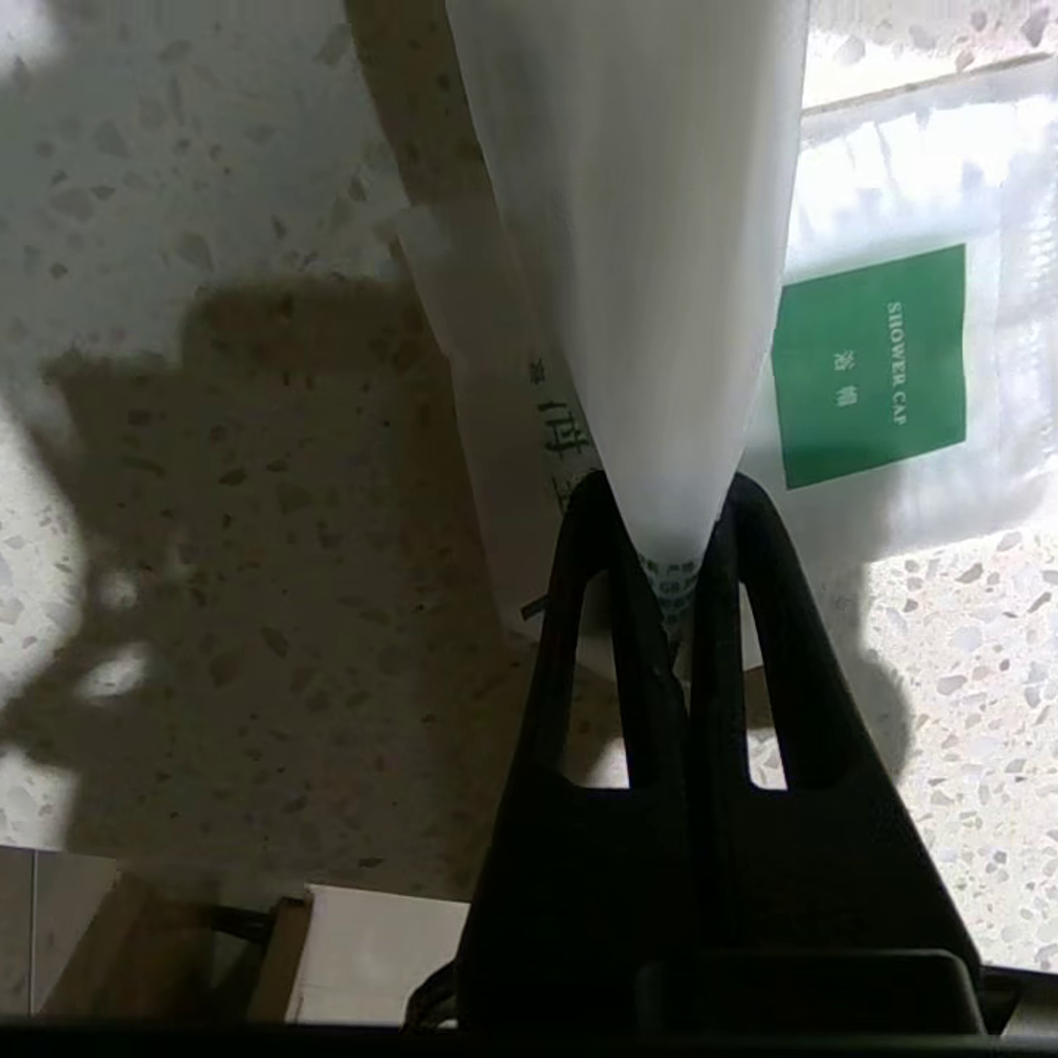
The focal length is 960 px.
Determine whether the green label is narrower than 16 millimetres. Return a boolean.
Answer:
false
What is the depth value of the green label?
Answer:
137 millimetres
